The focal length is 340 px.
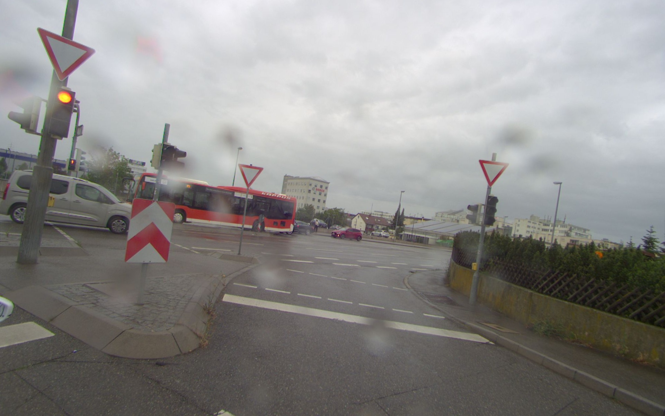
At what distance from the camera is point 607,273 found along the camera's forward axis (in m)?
6.91

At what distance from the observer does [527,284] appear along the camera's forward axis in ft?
27.3

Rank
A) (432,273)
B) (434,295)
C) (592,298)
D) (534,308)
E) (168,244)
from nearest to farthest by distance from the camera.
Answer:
(168,244) < (592,298) < (534,308) < (434,295) < (432,273)

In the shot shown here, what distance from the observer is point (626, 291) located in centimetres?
641

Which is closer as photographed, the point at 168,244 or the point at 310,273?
the point at 168,244

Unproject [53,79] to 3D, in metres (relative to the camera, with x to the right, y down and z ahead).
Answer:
(-4.95, -2.35, 6.04)

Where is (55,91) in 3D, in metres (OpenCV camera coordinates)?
(-4.91, -2.14, 6.03)

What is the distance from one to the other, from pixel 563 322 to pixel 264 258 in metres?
8.51

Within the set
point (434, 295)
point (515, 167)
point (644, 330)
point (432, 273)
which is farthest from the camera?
point (432, 273)

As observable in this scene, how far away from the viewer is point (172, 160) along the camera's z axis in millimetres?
8171

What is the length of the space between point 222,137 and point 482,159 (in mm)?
7983

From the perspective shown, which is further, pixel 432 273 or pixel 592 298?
pixel 432 273

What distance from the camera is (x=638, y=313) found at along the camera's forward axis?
5.95 m

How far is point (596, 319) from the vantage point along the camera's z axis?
649cm

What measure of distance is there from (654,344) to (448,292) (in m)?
6.47

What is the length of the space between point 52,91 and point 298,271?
23.9 feet

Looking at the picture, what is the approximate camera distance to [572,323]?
273 inches

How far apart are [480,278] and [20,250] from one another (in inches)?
448

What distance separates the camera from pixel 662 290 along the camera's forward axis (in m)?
5.83

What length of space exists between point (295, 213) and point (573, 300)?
76.0 feet

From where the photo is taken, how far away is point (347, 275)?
40.3 ft

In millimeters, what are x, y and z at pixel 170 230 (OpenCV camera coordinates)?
(-2075, 156, 4339)

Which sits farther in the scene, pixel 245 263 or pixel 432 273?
pixel 432 273
